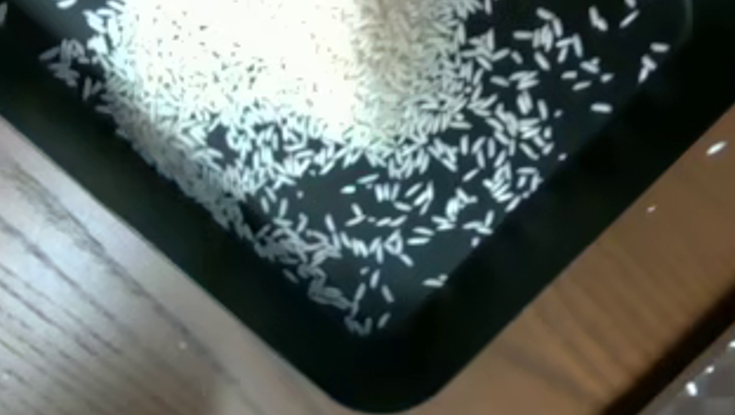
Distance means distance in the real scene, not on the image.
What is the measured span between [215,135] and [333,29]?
52 millimetres

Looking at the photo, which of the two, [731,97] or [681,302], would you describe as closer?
[731,97]

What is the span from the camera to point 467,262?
0.884ft

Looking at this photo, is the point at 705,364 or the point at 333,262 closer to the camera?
the point at 333,262

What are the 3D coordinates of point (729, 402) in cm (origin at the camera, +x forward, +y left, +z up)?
(29.3, -14.2, -7.6)

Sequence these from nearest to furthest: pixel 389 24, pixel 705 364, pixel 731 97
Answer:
pixel 731 97
pixel 389 24
pixel 705 364

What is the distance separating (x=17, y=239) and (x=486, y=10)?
0.173 meters

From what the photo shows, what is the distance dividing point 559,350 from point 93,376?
0.555ft

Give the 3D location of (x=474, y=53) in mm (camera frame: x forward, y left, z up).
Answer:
(254, -36, 51)

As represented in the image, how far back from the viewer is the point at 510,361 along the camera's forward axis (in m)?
0.283

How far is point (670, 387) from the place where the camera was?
0.289 metres

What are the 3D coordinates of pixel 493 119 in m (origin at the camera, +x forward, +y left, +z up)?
(0.260, -0.043, 0.030)

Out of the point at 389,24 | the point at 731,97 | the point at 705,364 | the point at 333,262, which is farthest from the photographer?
the point at 705,364

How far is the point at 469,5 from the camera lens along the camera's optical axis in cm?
25.1

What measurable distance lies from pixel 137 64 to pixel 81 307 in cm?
8.6

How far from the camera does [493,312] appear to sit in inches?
9.72

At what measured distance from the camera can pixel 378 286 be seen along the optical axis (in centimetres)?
27.0

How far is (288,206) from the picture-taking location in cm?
26.1

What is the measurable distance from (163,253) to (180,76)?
0.186ft

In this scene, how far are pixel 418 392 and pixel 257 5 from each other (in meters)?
0.133

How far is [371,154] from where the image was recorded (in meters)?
0.259

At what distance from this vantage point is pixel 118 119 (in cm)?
25.0

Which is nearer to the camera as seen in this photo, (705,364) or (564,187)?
(564,187)
